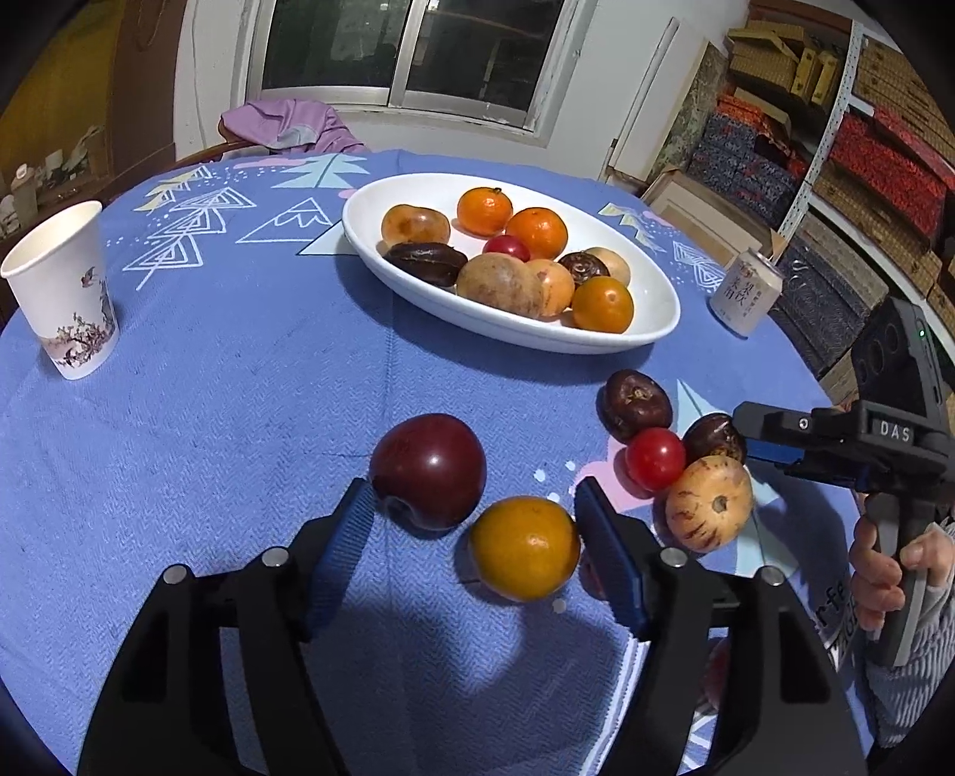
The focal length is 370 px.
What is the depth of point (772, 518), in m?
0.169
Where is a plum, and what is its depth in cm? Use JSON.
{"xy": [427, 472], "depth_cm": 10.9}
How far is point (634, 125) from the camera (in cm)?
108.7
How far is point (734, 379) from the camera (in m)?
0.265
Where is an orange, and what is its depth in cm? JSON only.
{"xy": [526, 550], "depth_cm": 10.1}
